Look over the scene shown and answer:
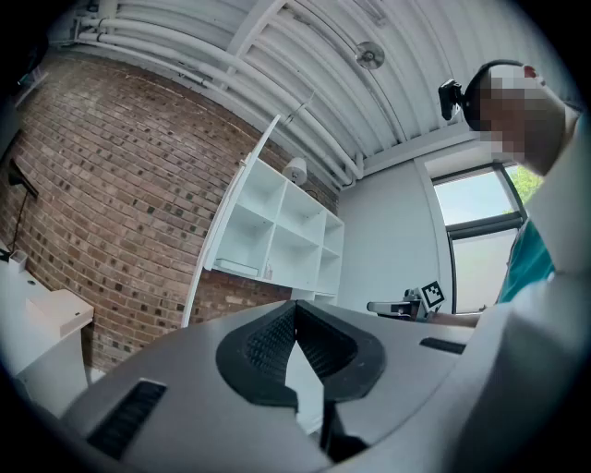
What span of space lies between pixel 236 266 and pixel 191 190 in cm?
62.6

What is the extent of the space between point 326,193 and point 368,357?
1.870 meters

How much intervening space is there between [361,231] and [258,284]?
1.235 metres

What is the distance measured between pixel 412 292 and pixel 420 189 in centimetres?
146.0

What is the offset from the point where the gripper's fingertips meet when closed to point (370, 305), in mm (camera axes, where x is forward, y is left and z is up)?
(185, -178, -119)

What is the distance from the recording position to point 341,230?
1.276m

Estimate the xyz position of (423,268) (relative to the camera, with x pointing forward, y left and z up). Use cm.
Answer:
(94.4, -112.2, -29.2)

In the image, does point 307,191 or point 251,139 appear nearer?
point 251,139

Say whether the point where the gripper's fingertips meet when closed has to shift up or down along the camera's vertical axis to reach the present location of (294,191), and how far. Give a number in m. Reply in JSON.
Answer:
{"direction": "up", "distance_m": 0.361}

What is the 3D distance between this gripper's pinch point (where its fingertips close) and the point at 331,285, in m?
1.105

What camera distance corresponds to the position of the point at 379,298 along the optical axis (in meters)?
1.117

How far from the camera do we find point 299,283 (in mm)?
1000

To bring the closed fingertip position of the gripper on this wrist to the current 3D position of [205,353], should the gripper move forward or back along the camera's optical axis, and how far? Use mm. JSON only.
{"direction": "back", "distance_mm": 67}

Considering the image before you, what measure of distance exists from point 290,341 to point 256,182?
99.0 centimetres

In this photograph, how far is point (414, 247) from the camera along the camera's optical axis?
3.467ft

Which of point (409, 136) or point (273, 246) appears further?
point (409, 136)

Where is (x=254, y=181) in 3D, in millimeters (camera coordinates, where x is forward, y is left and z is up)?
(923, 282, 375)

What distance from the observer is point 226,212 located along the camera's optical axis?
1.056 feet

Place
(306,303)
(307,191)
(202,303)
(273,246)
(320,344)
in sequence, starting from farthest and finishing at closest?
(307,191)
(273,246)
(202,303)
(306,303)
(320,344)

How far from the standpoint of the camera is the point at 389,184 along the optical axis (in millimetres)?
1430

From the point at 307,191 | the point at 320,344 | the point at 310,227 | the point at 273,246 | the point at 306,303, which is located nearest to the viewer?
the point at 320,344

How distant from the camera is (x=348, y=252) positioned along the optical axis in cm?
153.8

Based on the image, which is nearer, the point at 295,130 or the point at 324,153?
the point at 295,130

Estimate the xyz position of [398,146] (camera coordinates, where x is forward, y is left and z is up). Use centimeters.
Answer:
(131.4, -128.1, 109.4)

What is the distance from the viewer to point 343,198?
1881mm

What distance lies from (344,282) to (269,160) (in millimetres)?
1478

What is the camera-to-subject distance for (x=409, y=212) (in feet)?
3.852
